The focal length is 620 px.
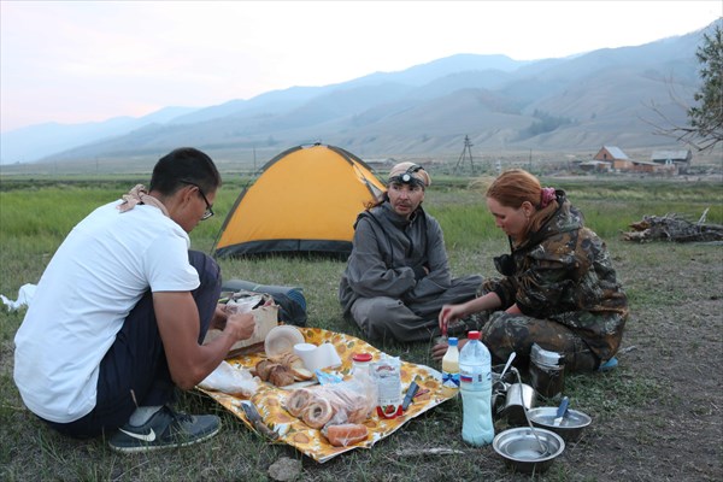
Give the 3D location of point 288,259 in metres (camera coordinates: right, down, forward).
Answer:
(-0.90, 0.23, 7.65)

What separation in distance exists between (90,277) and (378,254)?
2.40 meters

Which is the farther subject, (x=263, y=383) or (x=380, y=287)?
(x=380, y=287)

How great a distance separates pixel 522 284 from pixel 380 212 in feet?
4.58

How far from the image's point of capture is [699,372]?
12.7 ft

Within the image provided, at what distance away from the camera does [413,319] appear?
434 centimetres

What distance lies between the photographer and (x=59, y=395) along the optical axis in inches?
99.7

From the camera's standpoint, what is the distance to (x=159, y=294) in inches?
96.4

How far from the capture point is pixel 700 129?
10.9 m

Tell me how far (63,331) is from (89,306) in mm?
146

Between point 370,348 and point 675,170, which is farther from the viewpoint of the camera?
point 675,170

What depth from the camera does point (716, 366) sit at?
13.0 feet

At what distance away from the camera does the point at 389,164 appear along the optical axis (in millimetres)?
53000

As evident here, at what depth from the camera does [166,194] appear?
2682 millimetres

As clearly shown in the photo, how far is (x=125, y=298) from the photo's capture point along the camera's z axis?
2564 millimetres

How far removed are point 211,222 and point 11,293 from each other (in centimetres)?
464

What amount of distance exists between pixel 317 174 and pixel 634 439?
5434 mm

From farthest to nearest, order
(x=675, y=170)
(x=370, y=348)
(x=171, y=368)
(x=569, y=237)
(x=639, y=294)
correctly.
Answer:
(x=675, y=170) → (x=639, y=294) → (x=370, y=348) → (x=569, y=237) → (x=171, y=368)

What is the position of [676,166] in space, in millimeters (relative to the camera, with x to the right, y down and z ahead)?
(19890, -4678, 38969)

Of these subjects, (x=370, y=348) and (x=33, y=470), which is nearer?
(x=33, y=470)

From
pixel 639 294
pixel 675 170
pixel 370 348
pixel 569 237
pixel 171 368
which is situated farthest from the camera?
pixel 675 170

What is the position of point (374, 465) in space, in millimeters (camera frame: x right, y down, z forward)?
(56, 993, 2729)

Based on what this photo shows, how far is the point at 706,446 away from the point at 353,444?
168 centimetres
